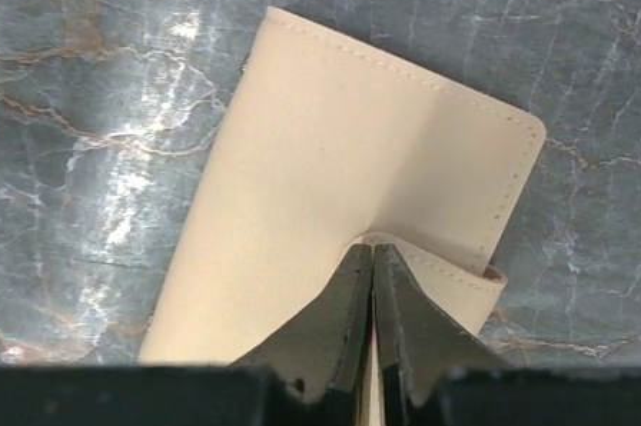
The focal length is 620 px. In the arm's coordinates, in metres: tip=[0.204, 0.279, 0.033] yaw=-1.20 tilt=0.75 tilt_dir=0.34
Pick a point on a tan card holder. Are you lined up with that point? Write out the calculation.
Tan card holder: pixel (348, 163)
Where the gripper would land, going straight down: (372, 236)
Error right in the image ≈ -0.006 m
Error up in the image ≈ 0.021 m
Image right, in the arm's axes = (cos(yaw), sin(yaw)) = (cos(-1.20), sin(-1.20)) = (0.362, -0.932)
Image up, in the arm's axes = (-sin(yaw), cos(yaw)) = (0.932, 0.362)
Move = error right × image right + error up × image up = -0.006 × (0.362, -0.932) + 0.021 × (0.932, 0.362) = (0.017, 0.013) m
Target = tip + move = (0.204, 0.279) + (0.017, 0.013) = (0.221, 0.292) m
Length of the move = √(0.017² + 0.013²) = 0.021 m
Lined up (within 0.02 m)? 0.021 ≥ 0.02, so no
